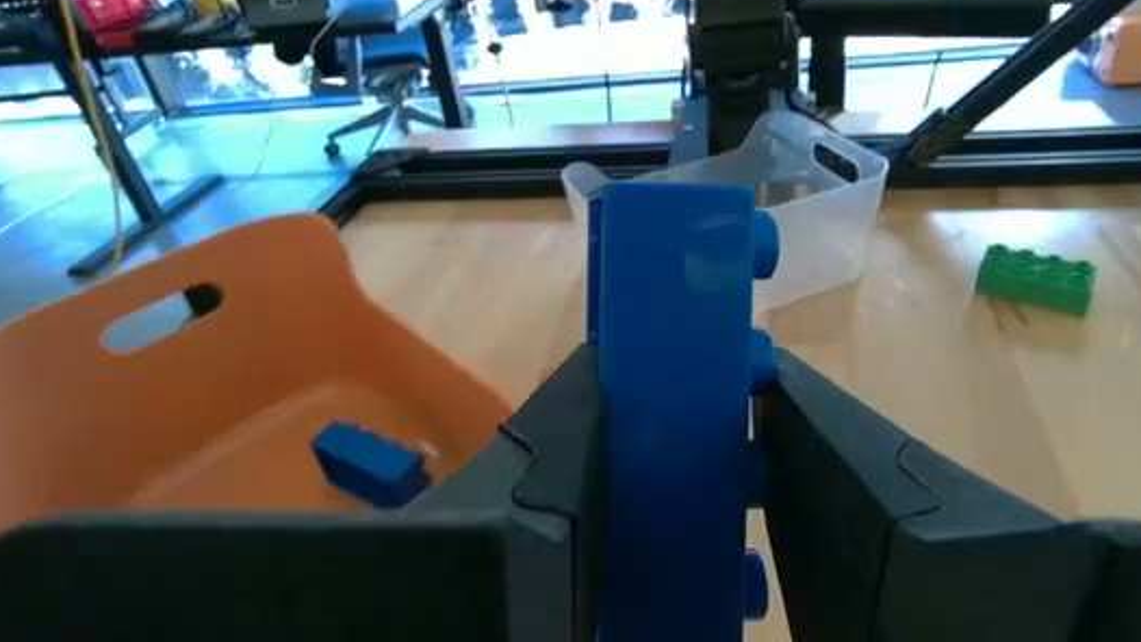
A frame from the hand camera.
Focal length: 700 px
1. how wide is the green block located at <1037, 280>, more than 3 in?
Nope
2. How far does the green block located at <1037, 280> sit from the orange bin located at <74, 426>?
roughly 56.1 cm
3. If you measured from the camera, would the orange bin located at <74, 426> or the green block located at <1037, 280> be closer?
The orange bin is closer to the camera.
